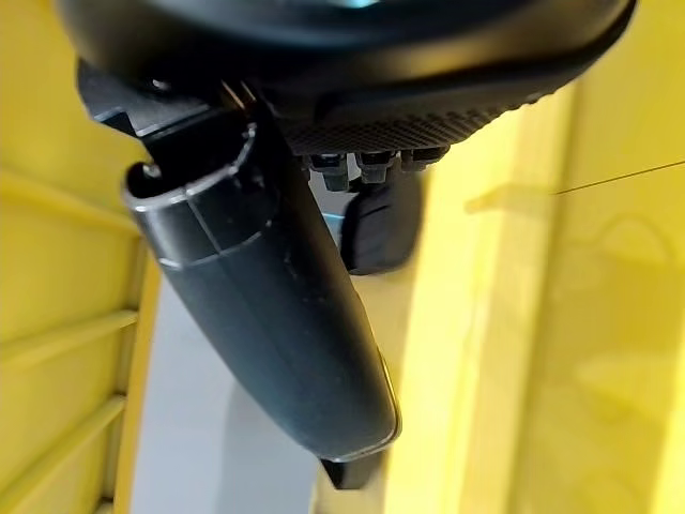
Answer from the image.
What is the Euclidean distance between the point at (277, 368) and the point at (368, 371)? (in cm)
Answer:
It comes to 2.6 centimeters.
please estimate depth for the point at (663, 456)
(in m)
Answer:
It's 0.218 meters away.
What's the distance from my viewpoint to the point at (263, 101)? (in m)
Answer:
Depth: 0.059 meters.
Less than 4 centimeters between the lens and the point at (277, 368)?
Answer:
no
